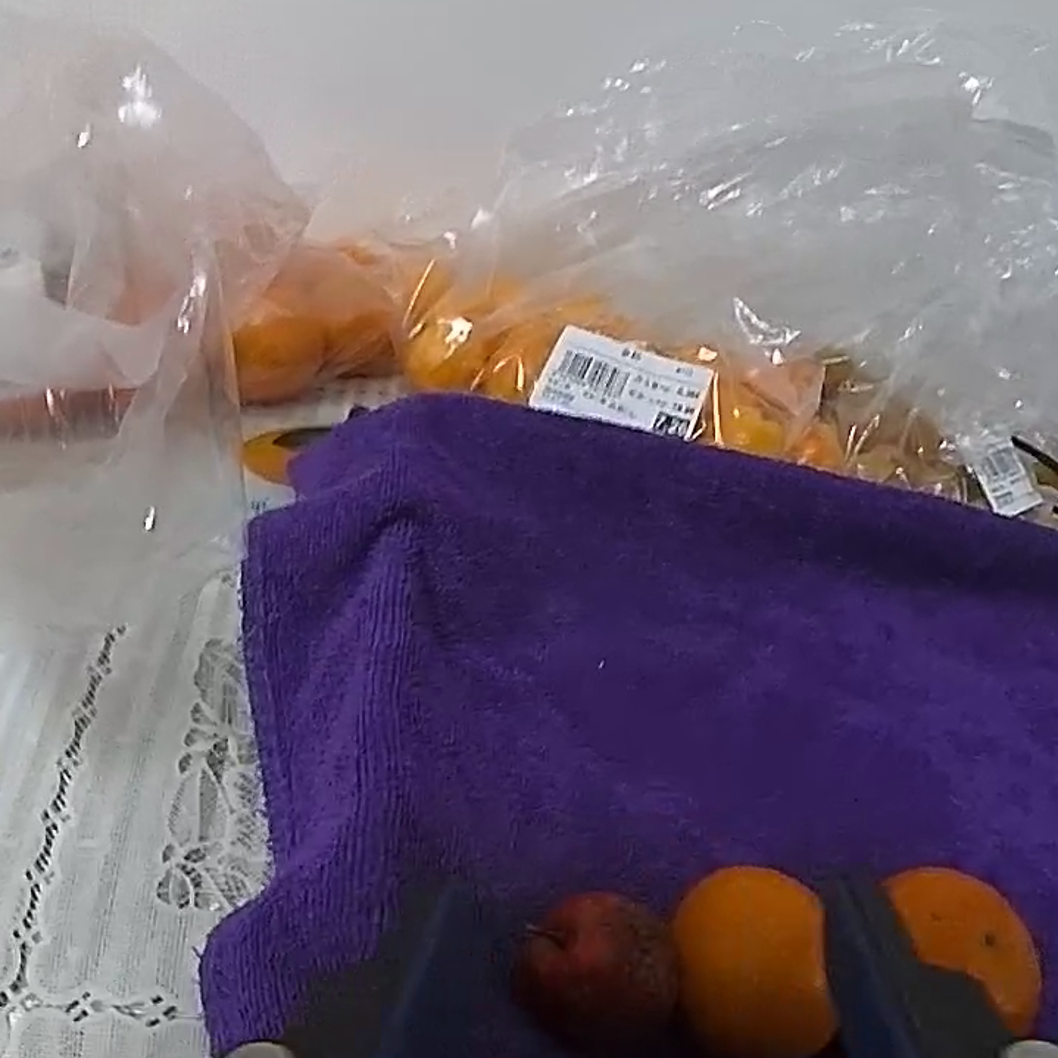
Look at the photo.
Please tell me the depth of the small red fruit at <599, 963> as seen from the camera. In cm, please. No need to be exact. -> 13cm
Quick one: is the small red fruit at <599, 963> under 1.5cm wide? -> no
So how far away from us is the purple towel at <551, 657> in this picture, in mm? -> 207mm
